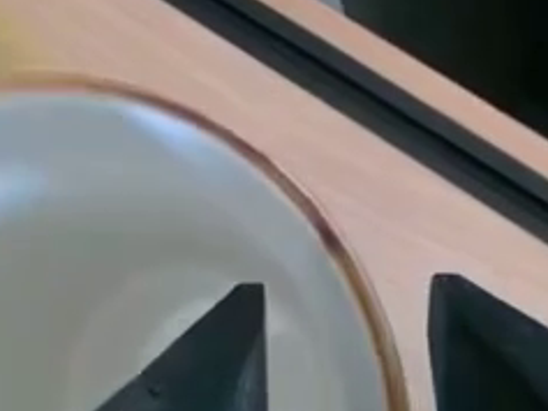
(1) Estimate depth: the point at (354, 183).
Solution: 20.2 cm
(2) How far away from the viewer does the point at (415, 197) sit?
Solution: 20.0 cm
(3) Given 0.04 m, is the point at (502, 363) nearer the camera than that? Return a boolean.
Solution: false
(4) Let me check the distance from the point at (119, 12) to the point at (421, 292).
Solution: 11.9 cm
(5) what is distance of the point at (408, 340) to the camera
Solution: 19.4 cm
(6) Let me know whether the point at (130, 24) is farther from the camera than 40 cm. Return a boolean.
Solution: false
